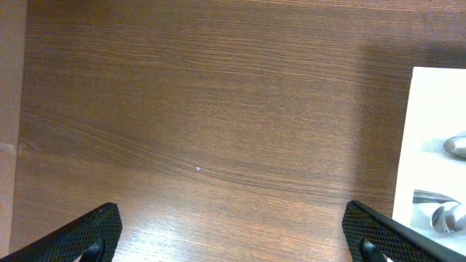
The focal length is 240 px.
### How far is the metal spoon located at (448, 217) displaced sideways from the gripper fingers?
That's 0.278 metres right.

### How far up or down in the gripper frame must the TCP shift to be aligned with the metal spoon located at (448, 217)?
0.160 metres down in the tool frame.

